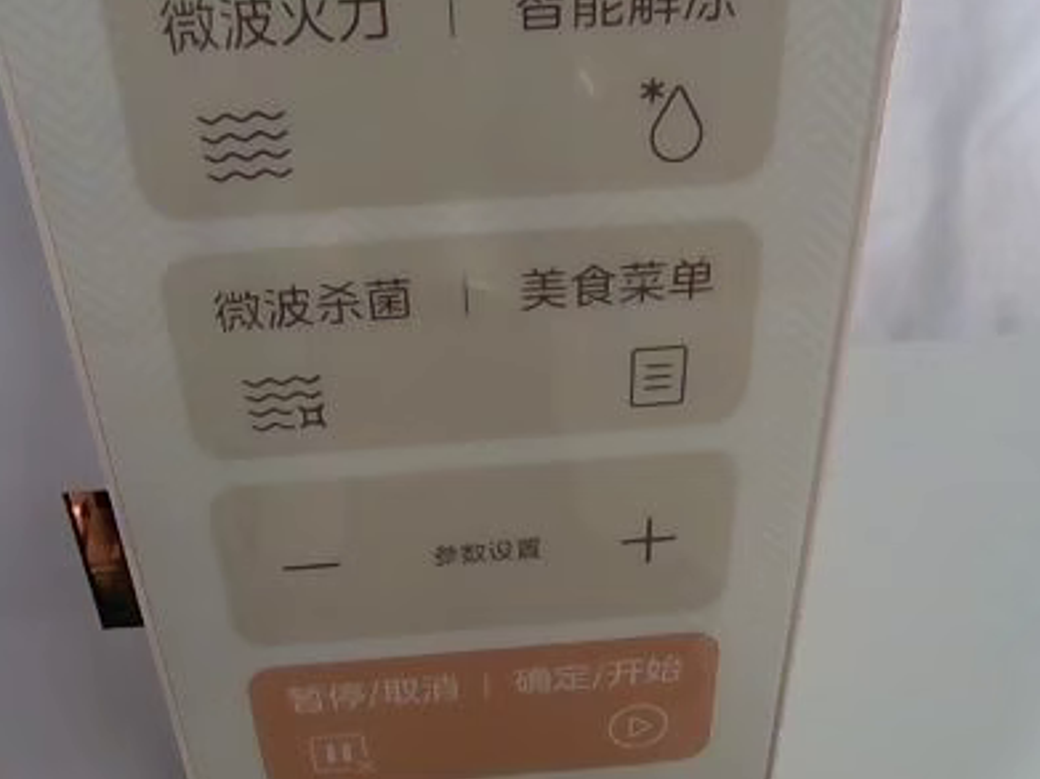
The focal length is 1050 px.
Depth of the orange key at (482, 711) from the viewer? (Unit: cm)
13.4 cm.
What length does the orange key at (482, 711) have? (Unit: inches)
2.3 in.
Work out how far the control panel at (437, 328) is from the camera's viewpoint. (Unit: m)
0.105 m.
